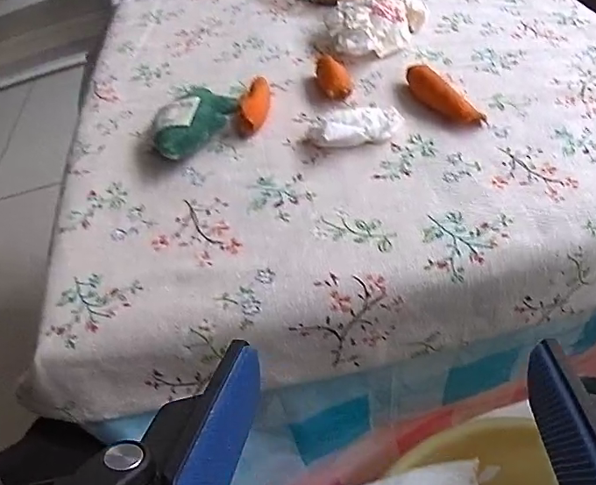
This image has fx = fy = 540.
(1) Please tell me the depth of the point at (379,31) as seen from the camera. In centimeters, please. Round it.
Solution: 42 centimeters.
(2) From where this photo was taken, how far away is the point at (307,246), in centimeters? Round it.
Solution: 28 centimeters.
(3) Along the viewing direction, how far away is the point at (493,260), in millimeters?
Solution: 261 millimeters.
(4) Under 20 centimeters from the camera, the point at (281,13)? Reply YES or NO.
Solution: NO.
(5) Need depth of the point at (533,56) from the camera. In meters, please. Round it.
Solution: 0.40 meters.
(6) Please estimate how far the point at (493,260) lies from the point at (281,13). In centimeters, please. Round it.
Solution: 36 centimeters.
